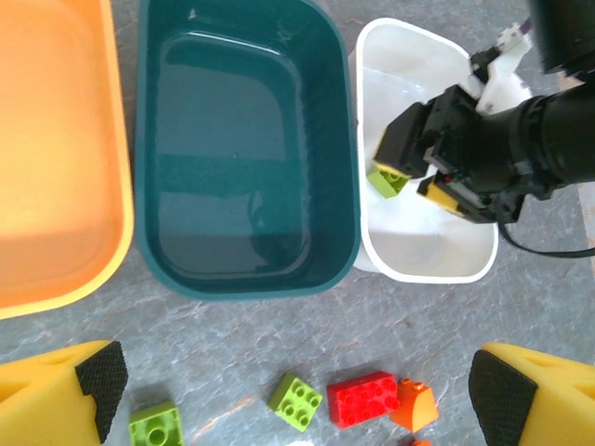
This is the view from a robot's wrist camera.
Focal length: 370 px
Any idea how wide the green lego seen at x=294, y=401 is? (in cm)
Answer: 4
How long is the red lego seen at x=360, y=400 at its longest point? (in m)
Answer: 0.06
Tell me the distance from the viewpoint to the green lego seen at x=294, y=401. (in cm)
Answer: 29
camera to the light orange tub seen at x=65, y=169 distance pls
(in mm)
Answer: 263
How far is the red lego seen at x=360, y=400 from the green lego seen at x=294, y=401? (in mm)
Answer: 62
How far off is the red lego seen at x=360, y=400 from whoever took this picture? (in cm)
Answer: 32
